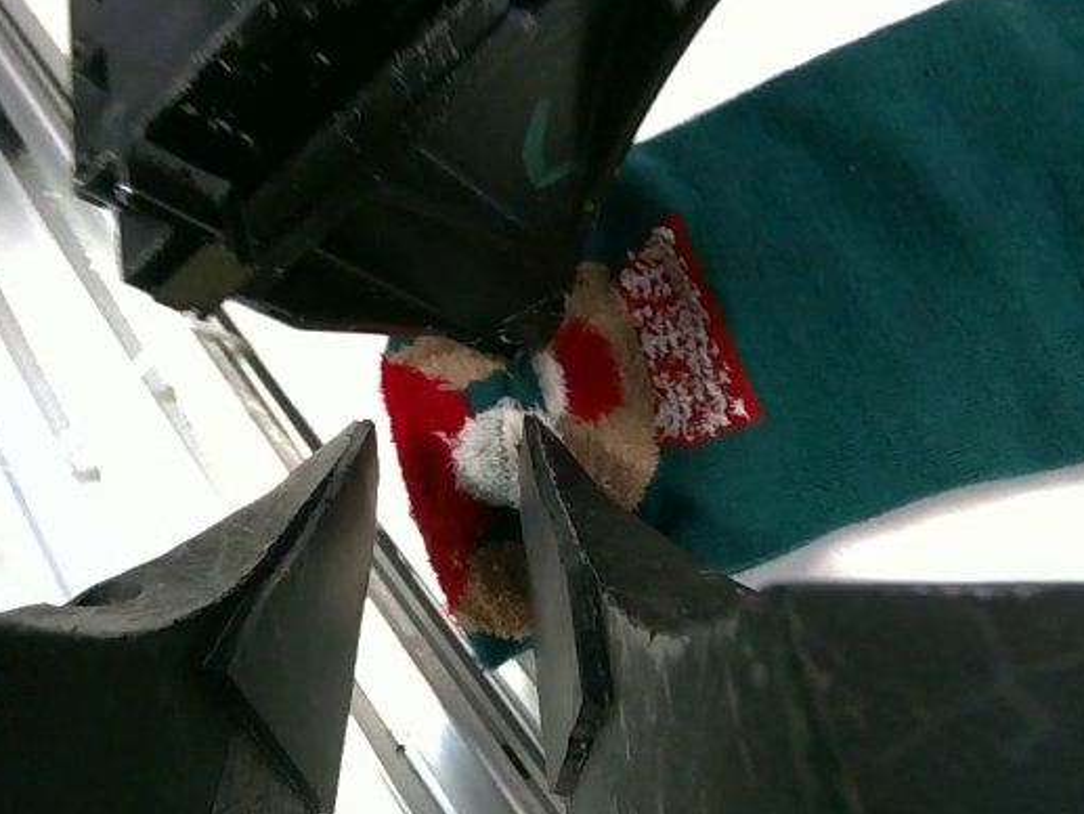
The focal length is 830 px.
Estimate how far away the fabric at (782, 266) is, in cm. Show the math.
Real span: about 7.8 cm
Edge pixels: (728, 105), (867, 516)
Apparent span = sqrt((867 - 728)^2 + (516 - 105)^2) = 434 px
Distance = focal length * real span / apparent span = 830 * 7.8 / 434 = 14.9 cm
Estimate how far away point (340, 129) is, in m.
0.082
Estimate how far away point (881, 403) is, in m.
0.135
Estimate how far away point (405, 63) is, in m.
0.080
